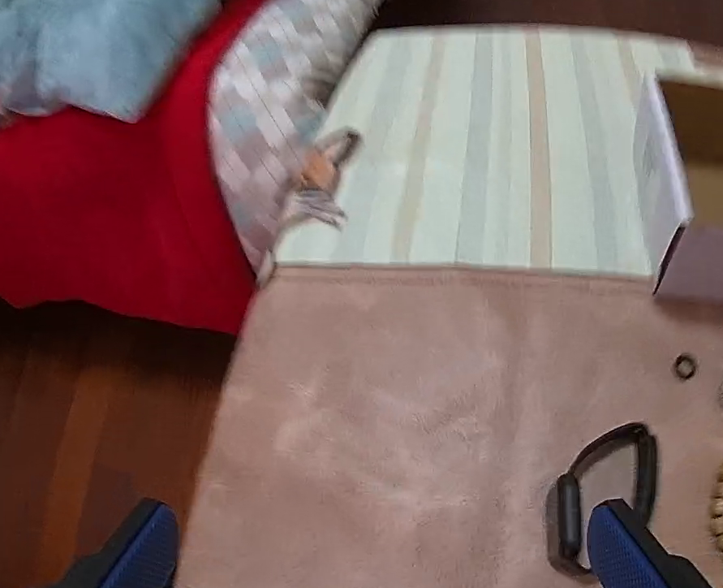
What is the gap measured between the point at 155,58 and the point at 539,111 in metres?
0.326

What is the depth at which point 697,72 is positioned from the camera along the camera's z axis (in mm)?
329

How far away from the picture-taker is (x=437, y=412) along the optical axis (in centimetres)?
25.4

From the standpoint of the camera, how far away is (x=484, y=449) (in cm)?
23.7

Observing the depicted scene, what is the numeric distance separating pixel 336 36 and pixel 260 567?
20.31 inches

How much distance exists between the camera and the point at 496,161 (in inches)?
12.97

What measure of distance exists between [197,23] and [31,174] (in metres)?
0.278

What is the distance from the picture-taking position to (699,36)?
3.229 ft

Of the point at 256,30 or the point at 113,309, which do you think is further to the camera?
the point at 113,309

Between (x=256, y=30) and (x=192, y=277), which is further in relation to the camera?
(x=192, y=277)

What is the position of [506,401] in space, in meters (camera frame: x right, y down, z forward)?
(0.076, 0.055, 0.246)

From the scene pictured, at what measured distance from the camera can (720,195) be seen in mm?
266

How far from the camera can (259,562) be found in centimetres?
23.6

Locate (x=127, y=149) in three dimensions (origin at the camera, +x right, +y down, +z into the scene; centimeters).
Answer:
(-22.6, -14.6, 43.3)

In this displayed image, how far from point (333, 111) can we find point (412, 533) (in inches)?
13.09

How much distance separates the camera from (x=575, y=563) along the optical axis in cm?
18.5

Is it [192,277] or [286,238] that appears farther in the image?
[192,277]

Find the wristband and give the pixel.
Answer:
(608, 496)
